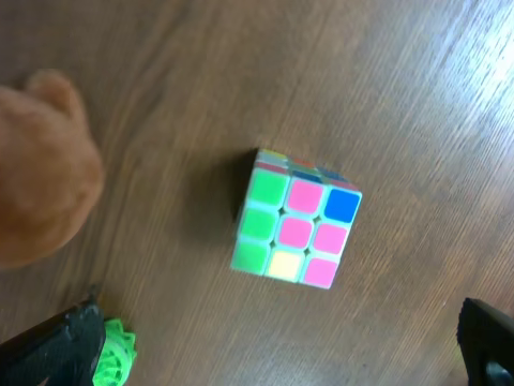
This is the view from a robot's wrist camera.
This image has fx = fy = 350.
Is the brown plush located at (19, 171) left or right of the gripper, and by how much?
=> 4.4 in left
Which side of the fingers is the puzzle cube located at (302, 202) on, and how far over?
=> 0.6 in right
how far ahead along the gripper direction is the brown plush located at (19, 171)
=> ~2.7 in
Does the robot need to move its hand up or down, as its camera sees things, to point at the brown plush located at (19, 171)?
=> up
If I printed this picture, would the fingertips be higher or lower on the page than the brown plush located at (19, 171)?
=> lower
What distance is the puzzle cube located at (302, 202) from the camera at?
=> ~6.9 in
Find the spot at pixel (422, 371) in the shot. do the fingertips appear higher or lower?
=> higher
